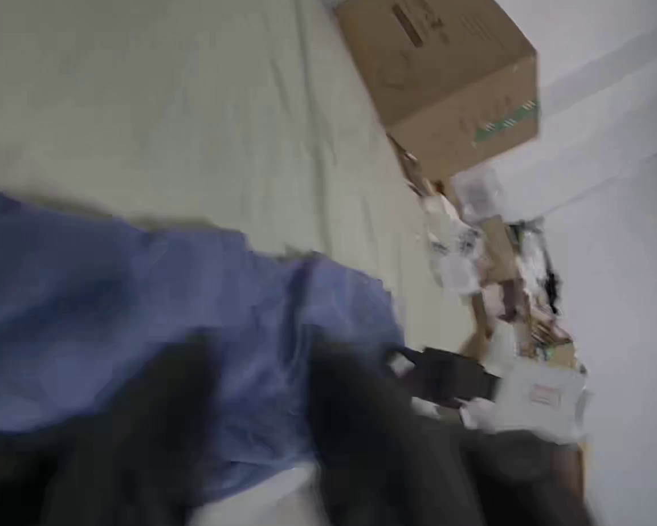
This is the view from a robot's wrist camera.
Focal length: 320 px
(1) Are the camera and pixel <217, 155> separated by more than 62 centimetres?
Solution: no
(2) If you measured from the camera, would pixel <80, 69> or pixel <190, 404> be closer?
Solution: pixel <190, 404>
(3) Compare the depth of pixel <203, 382> and pixel <121, 449>; which is closer to the camera?
Solution: pixel <121, 449>
(4) Report the depth value at pixel <196, 376>. Use cm.
Solution: 7.9
(5) Depth to pixel <120, 20>, please. Use cm.
Solution: 18.1
(6) How much distance lies between pixel <196, 376> and pixel <217, 155>, point to point? Use cm.
Solution: 22.1
(7) Find the distance between pixel <190, 404> and pixel <121, 449>. Use cm.
Solution: 2.2
